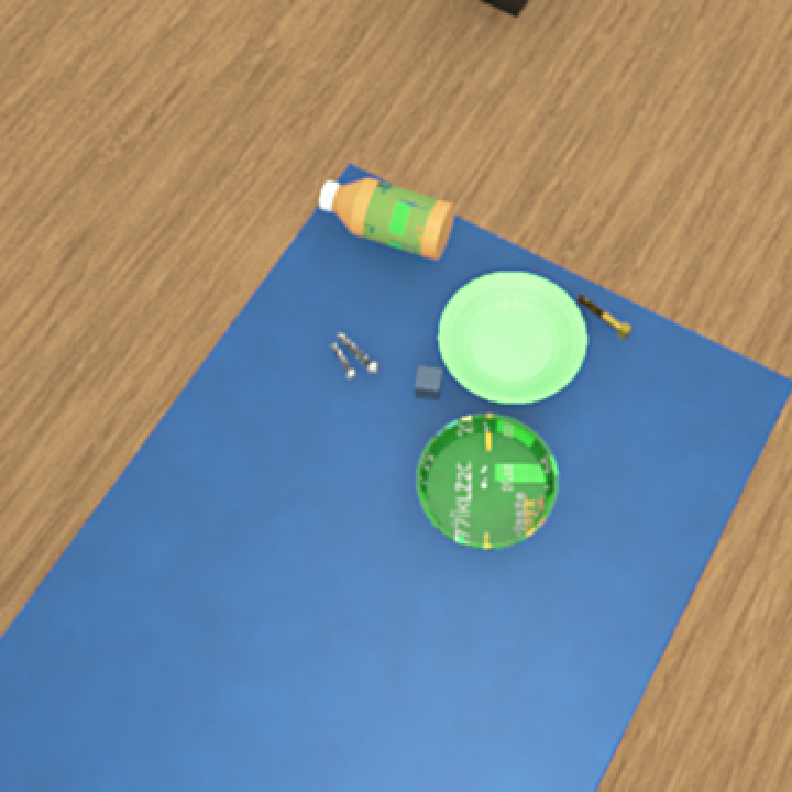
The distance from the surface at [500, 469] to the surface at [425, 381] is 4.5 inches.
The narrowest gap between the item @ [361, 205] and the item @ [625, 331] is 6.0 inches.
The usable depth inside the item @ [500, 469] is 0.9 inches.
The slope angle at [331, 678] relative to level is 0 degrees.
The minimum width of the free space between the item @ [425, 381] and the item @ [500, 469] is 1.5 inches.
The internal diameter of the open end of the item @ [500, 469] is 5.1 inches.
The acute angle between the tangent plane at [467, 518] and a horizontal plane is 0 degrees.
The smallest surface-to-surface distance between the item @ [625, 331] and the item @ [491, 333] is 0.7 inches.
